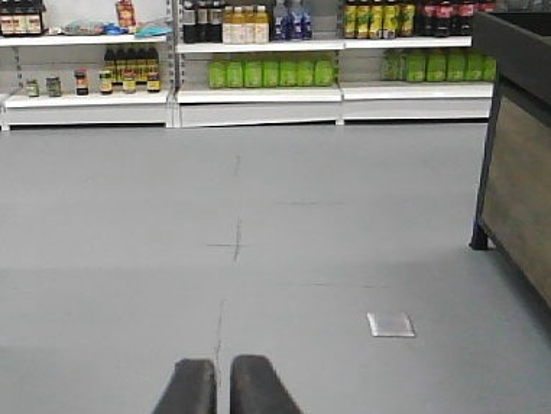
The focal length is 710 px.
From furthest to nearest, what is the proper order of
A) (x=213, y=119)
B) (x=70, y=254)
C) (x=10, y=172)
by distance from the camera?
(x=213, y=119) > (x=10, y=172) > (x=70, y=254)

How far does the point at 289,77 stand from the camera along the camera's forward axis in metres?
4.040

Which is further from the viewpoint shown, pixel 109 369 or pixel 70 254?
pixel 70 254

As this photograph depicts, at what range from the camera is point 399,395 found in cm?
169.2

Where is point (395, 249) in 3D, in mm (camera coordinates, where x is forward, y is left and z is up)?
(2456, -401, -145)

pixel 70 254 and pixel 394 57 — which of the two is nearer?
pixel 70 254

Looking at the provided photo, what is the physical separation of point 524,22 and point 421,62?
1.894m

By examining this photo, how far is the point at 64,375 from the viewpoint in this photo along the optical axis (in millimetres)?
1731

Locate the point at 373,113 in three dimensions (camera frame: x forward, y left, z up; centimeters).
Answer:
(393.5, -52.2, 50.1)

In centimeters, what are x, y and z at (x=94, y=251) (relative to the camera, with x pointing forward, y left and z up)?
(242.2, 62.4, -15.2)

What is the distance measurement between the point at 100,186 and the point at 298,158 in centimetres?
94.6

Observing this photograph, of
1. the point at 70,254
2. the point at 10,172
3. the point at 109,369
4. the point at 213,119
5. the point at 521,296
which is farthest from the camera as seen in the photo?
the point at 213,119

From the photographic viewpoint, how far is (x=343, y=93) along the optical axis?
3945 millimetres

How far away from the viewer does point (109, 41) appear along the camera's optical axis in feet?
12.536

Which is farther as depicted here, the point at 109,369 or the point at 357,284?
the point at 357,284

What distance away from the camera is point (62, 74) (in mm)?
4125

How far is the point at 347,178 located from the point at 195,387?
304.7 centimetres

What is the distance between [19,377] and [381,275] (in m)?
1.127

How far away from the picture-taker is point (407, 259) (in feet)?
7.821

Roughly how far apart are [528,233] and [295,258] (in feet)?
2.402

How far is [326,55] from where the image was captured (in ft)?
13.204

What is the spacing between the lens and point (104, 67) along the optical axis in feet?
13.391

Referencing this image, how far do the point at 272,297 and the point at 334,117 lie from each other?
1.977 metres
